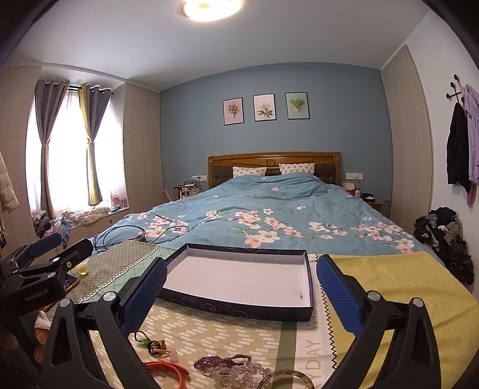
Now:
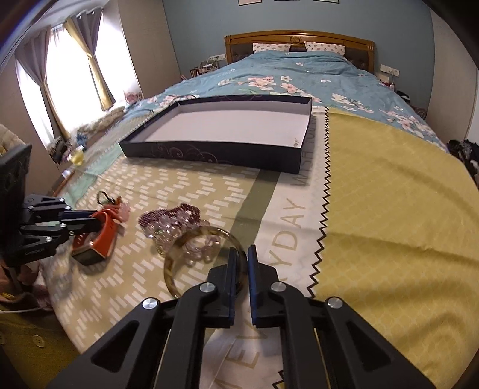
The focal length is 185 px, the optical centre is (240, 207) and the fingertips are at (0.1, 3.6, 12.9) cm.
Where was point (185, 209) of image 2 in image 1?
[239, 357]
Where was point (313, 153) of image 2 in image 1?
[315, 301]
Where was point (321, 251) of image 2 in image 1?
[336, 365]
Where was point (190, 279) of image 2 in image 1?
out of view
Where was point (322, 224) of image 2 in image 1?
[333, 350]
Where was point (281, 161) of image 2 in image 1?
[297, 315]
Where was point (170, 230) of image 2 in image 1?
[239, 374]
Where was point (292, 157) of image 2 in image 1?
[305, 312]
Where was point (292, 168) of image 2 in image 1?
[305, 318]
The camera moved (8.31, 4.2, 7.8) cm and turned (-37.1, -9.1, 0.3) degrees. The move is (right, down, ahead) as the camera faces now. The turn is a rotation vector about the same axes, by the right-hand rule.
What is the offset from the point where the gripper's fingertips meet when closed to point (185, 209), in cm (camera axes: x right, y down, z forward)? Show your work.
Match in image 1: (239, 357)
Lens distortion: large, but it has little effect on this depth
Corrected for the turn = (239, 357) rotated by (37.1, 9.1, -0.3) degrees = (267, 214)
Parallax in x = 267 − 185 = 82 px
Pixels from centre = 267 − 240 = 27 px
Depth = (focal length × move right − pixels from centre × move ahead) ÷ parallax = (185 × 8.31 − 27 × 7.8) ÷ 82 = (1537.35 − 210.6) ÷ 82 = 1326.75 ÷ 82 = 16.2 cm
Right of the camera ≈ -5.0 cm
Down from the camera ≈ 0.2 cm
Offset = (right, down, depth) − fingertips = (-5.0, 0.2, 16.2) − (0.1, 3.6, 12.9) = (-5.1, -3.4, 3.3) cm
If I closed now, would that point be between the fingertips? no
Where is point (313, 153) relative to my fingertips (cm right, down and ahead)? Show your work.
Match in image 1: (315, 301)
Lens distortion: too large to triangulate
Estimated depth ≈ 20.8 cm
Right of the camera ≈ 9.0 cm
Down from the camera ≈ -6.7 cm
Offset = (right, down, depth) − fingertips = (9.0, -6.7, 20.8) − (0.1, 3.6, 12.9) = (8.9, -10.3, 7.9) cm
If I closed now, would that point be between the fingertips? no
